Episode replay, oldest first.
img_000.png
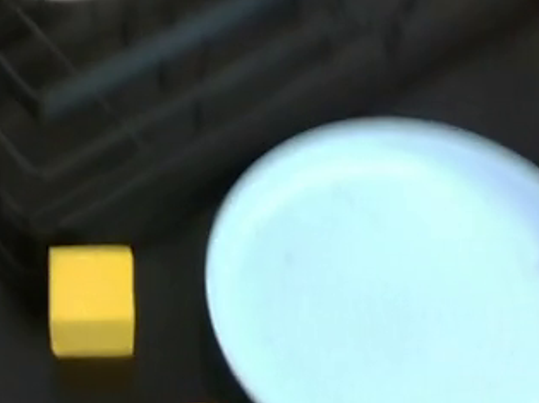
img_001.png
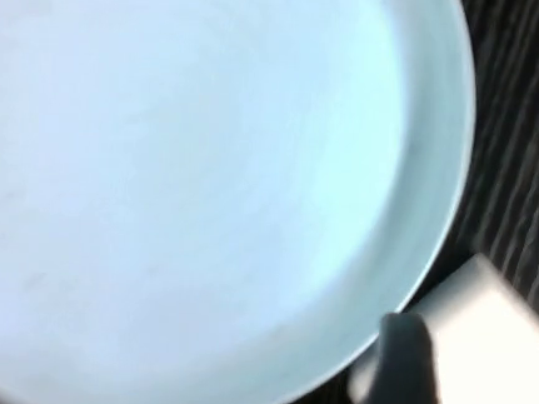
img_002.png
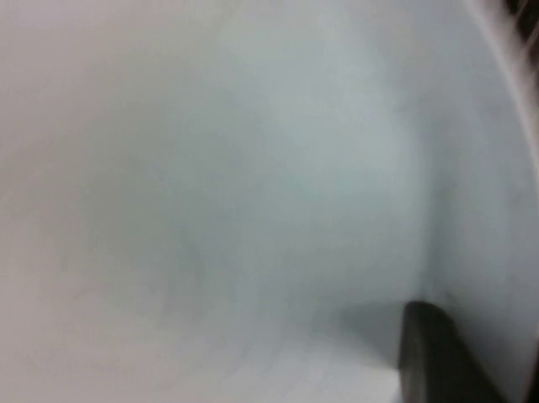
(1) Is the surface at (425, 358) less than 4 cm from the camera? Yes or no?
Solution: No.
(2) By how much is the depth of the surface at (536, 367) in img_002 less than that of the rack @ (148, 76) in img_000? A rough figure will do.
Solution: 46 cm.
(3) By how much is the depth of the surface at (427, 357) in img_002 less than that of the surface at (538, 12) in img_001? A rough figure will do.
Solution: 12 cm.
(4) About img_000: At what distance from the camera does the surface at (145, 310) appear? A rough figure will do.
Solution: 48 cm.
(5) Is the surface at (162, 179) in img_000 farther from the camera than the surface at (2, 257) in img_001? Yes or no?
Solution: Yes.
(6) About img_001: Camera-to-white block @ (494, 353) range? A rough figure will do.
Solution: 21 cm.
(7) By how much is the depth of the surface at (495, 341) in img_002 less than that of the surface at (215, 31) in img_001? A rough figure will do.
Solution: 13 cm.
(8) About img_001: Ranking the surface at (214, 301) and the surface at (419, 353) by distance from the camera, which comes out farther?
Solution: The surface at (214, 301).
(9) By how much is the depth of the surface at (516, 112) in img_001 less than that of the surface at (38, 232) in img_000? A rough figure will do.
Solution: 24 cm.
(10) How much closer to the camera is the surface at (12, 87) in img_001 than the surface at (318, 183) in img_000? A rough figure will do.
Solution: 29 cm.
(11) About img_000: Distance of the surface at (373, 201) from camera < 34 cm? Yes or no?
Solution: No.
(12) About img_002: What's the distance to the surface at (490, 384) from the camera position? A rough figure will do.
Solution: 8 cm.
